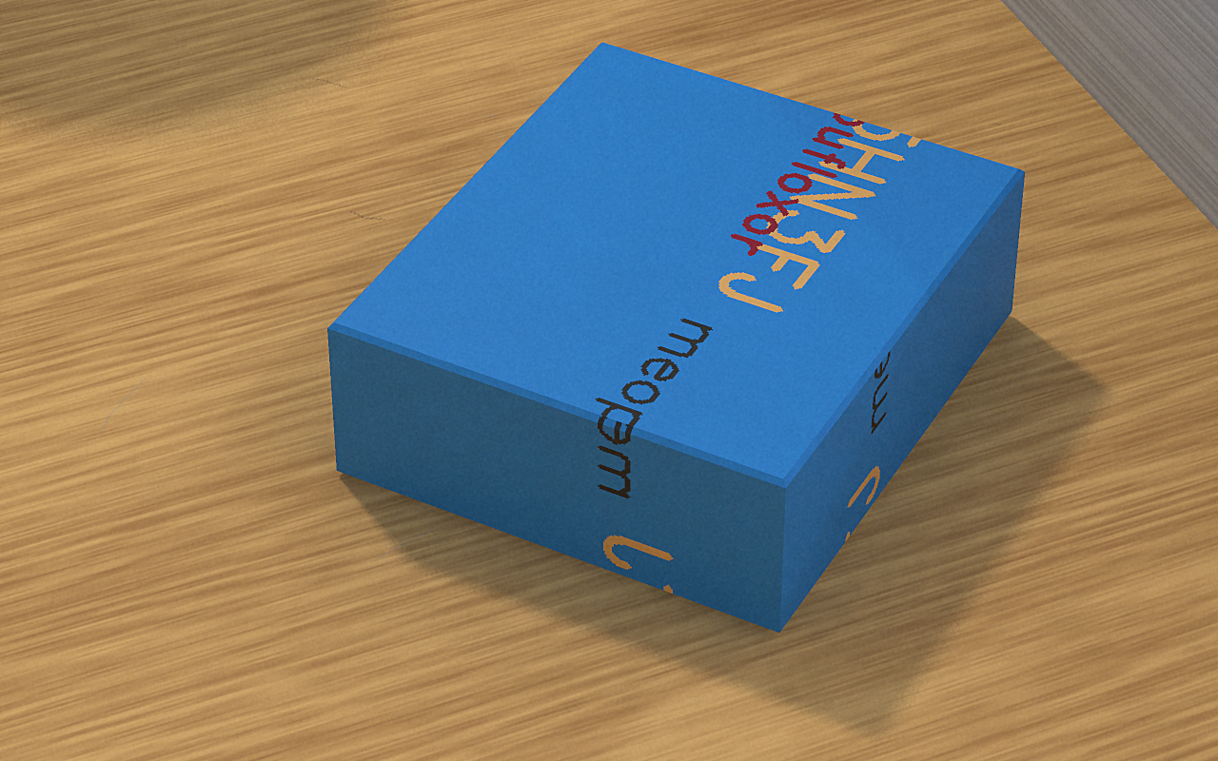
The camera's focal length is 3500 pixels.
### the depth at pixel (624, 214) in centimeters?
about 52.7 cm

### what's the real distance the box located at (678, 330) to pixel (944, 360)
(Unit: centimeters)
about 4.7 cm

### Report the depth difference of pixel (1118, 107) with respect to the box located at (678, 330). (Unit: centimeters)
about 8.7 cm

### What's the camera's distance to pixel (738, 88) in centimeters?
about 55.2 cm

### Who is nearer to the camera, pixel (870, 338) or pixel (618, 0)?
pixel (870, 338)

### Please tell me the depth of pixel (944, 360) as seen from the camera. (Unit: centimeters)
about 52.9 cm

### Say the depth of pixel (528, 289). (Unit: centimeters)
about 51.3 cm

